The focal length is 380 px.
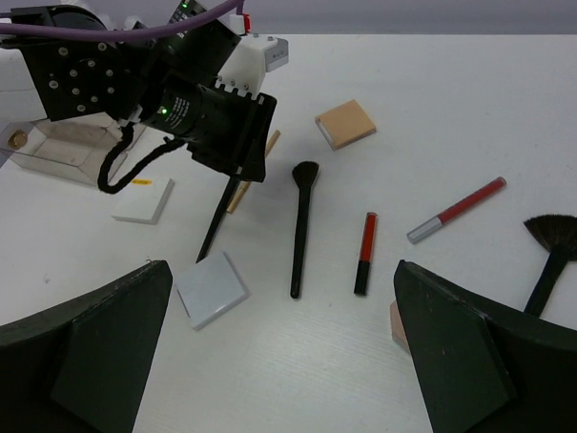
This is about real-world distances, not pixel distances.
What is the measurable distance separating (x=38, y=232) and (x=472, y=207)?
634 millimetres

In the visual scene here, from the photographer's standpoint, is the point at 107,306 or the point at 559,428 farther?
the point at 107,306

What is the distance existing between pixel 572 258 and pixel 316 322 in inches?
10.55

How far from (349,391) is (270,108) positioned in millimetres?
302

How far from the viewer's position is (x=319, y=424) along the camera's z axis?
0.362 meters

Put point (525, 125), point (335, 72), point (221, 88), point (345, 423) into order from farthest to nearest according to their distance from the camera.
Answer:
point (335, 72) → point (525, 125) → point (221, 88) → point (345, 423)

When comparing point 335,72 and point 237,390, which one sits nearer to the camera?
point 237,390

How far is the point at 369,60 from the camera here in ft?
1.995

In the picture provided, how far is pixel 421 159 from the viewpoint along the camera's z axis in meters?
0.488

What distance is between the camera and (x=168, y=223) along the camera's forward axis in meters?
0.534

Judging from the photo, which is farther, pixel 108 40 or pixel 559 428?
pixel 108 40

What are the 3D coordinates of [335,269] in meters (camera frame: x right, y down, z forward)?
(0.054, 0.062, 0.440)

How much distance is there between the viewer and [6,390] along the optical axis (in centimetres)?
6.1

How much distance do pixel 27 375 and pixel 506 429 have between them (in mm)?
93

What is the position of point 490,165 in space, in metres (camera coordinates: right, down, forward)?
(0.246, -0.062, 0.460)

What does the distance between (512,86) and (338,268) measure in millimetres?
351

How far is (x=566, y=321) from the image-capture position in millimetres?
357

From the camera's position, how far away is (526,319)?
8.6 centimetres

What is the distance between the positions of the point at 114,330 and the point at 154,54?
250 millimetres

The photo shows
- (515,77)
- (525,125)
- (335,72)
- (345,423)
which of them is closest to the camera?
(345,423)

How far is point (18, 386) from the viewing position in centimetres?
6.4

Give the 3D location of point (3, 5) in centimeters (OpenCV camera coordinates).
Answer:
(-53.8, -39.9, 68.9)

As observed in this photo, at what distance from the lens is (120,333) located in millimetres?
104
